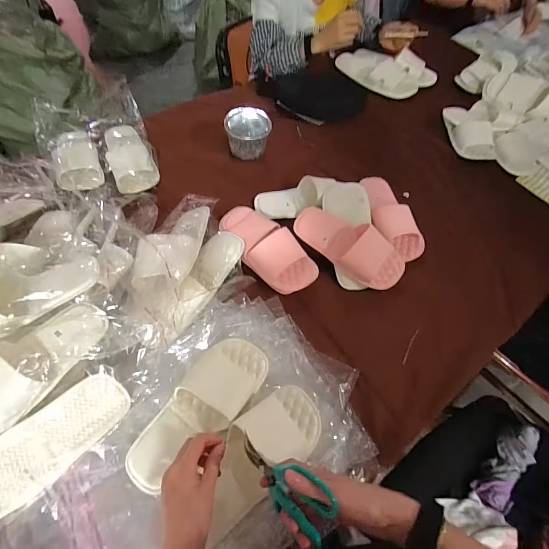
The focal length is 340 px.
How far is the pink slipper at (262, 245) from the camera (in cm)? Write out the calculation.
Opposite edges: (230, 209), (307, 286)
Real size parallel to the image plane ≈ 22.4 cm
Size in pixels = √((307 - 230)² + (286 - 209)²) = 109 px
Distance = focal length · real size / size in pixels = 340 · 22.4 / 109 = 69.9 cm
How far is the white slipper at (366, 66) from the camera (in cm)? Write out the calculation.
Opposite edges: (344, 53), (415, 94)
Real size parallel to the image plane ≈ 26.2 cm
Size in pixels = √((415 - 344)² + (94 - 53)²) = 82 px
Distance = focal length · real size / size in pixels = 340 · 26.2 / 82 = 108.6 cm
